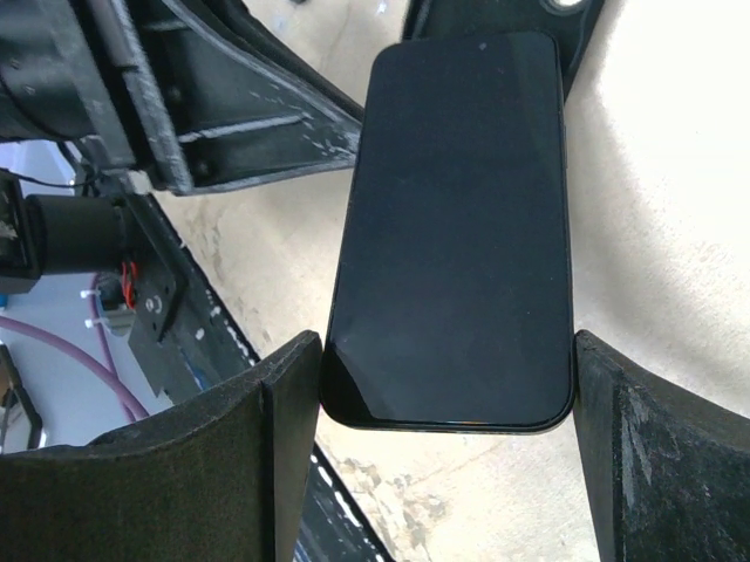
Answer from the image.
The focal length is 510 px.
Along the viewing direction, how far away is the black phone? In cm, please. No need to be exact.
about 15 centimetres
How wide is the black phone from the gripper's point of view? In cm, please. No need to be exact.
about 7 centimetres
